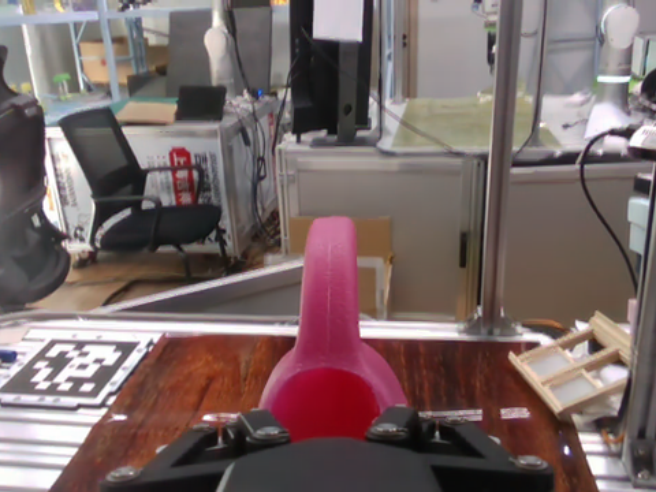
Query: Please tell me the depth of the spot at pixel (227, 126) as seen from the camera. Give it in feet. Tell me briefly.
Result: Around 11.4 feet.
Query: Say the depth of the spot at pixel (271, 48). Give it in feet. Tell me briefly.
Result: I'd estimate 13.1 feet.
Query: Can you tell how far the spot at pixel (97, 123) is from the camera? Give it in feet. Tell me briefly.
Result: Close to 10.1 feet.
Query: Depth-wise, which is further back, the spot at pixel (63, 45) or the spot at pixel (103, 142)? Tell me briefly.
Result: Looks like the spot at pixel (63, 45).
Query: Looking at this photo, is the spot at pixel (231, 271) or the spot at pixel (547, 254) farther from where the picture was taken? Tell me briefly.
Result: Looks like the spot at pixel (231, 271).
